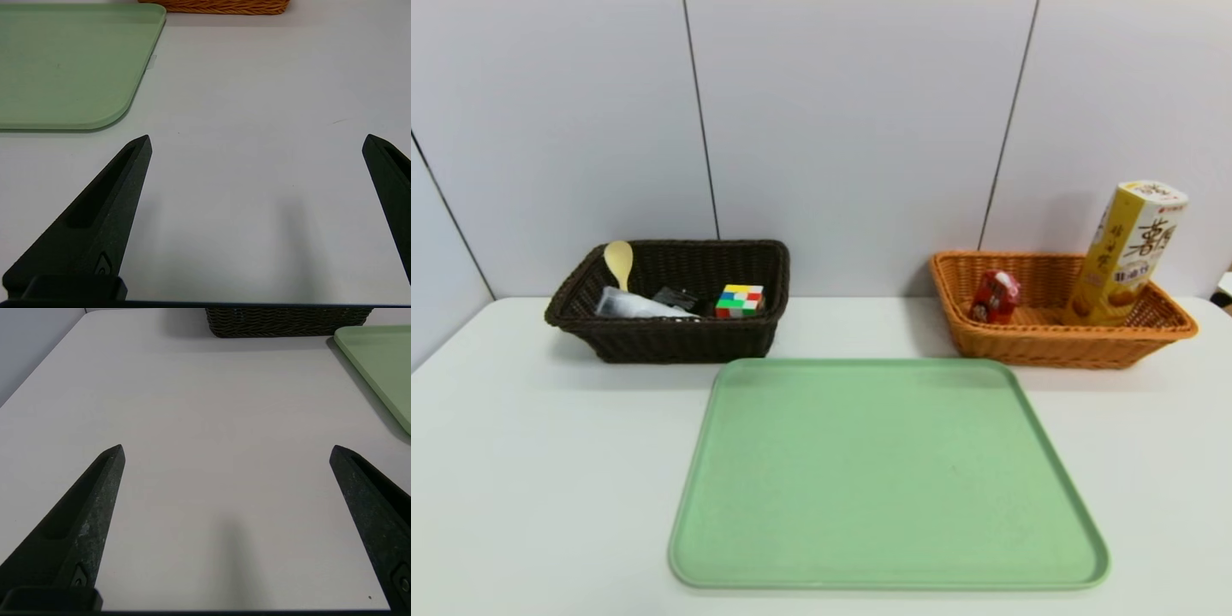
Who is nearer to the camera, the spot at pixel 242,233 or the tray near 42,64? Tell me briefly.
That's the spot at pixel 242,233.

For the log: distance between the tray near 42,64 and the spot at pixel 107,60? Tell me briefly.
Somewhere around 75 mm.

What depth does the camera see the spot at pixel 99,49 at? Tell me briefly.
Somewhere near 361 mm.

